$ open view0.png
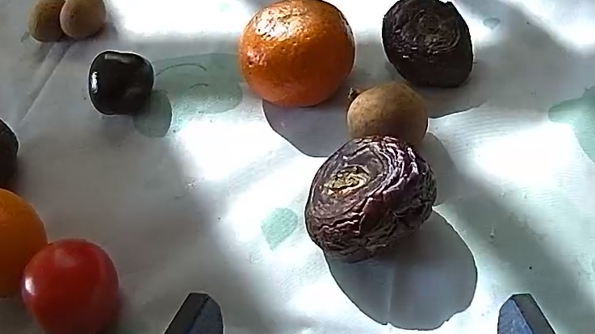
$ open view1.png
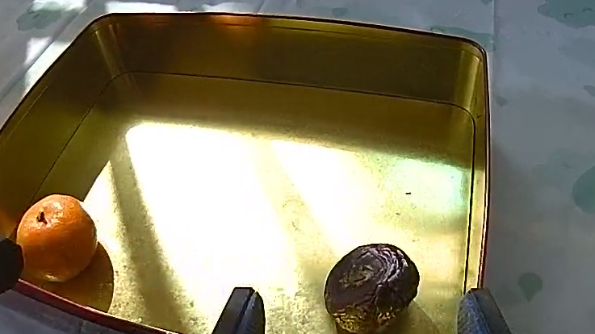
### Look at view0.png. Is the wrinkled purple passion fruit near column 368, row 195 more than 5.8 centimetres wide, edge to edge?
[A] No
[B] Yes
A

